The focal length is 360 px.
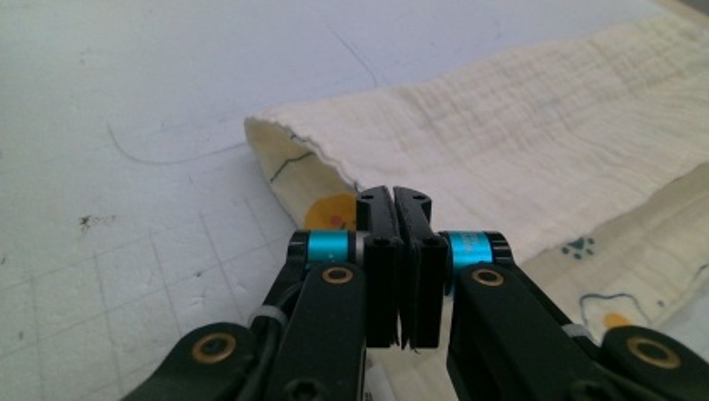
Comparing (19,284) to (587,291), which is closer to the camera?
(19,284)

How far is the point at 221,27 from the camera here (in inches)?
9.25

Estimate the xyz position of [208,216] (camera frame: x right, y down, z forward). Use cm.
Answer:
(-6.1, 0.7, 15.1)

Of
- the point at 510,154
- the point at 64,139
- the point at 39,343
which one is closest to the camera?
the point at 39,343

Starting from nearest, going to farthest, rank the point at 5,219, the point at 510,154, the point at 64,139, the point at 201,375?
1. the point at 201,375
2. the point at 5,219
3. the point at 64,139
4. the point at 510,154

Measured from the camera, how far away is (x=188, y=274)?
135mm

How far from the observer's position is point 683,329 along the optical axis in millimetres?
148

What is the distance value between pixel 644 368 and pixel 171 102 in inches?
8.16

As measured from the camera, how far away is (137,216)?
14.7 centimetres

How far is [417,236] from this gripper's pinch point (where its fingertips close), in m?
0.03

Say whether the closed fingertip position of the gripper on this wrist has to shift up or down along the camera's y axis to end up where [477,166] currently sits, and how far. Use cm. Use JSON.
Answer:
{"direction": "up", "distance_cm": 2.5}

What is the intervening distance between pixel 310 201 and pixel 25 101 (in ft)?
0.50

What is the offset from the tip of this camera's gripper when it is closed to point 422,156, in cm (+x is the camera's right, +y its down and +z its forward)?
(2.5, -3.0, 7.2)

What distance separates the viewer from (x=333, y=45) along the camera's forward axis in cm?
23.9

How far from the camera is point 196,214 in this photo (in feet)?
0.49

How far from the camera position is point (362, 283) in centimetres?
6.8

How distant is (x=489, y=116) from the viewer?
20.7 centimetres

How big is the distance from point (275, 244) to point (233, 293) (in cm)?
2.5

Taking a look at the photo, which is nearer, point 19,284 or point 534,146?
point 19,284

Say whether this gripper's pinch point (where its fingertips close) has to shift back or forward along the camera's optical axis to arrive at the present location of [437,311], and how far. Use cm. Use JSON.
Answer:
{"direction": "back", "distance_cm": 3.3}

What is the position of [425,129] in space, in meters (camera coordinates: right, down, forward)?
(0.038, -0.038, 0.195)

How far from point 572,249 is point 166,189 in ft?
0.60

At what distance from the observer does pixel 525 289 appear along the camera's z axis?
6.7cm

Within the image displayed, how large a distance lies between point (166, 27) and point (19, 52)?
0.08 m

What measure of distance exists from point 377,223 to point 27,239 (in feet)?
0.45

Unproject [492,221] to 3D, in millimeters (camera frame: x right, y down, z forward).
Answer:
(61, 9, 161)

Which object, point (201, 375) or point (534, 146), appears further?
point (534, 146)
